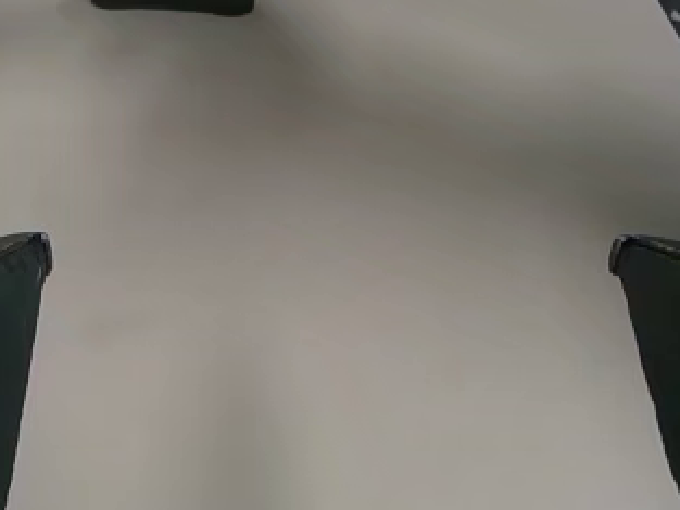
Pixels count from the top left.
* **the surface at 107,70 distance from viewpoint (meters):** 0.34
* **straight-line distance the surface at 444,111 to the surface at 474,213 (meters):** 0.06
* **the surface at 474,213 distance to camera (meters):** 0.30
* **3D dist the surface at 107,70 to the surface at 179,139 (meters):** 0.05
